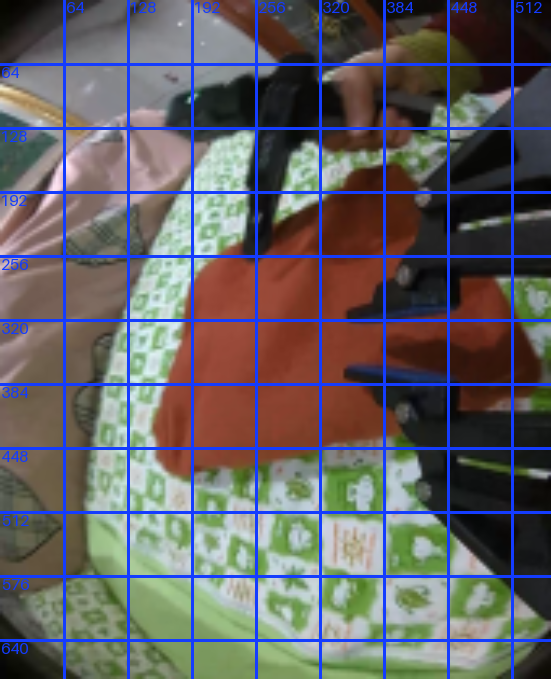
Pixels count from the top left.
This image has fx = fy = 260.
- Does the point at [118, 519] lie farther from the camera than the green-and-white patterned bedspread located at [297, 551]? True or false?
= True
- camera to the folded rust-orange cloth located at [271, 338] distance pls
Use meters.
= 0.197
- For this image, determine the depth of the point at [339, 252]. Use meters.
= 0.199
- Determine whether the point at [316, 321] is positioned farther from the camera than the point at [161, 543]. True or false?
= False
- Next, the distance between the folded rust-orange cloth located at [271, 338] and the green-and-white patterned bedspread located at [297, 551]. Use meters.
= 0.168
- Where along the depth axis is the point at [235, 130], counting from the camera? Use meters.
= 0.174
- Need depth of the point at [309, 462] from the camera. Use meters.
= 0.182
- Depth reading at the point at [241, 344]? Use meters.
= 0.215
